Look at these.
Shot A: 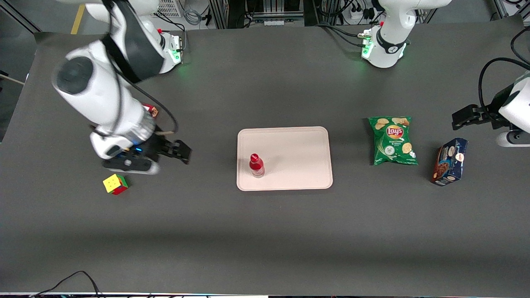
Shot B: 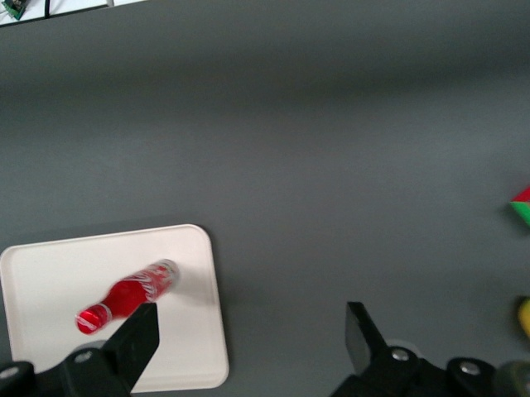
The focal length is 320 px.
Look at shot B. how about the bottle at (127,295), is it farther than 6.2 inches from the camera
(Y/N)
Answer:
Y
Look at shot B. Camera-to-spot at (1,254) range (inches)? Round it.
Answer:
~22 inches
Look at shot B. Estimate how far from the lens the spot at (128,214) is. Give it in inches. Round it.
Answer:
~21 inches
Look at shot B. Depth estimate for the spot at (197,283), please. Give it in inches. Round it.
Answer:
~20 inches
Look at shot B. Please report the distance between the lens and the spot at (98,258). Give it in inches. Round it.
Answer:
~21 inches
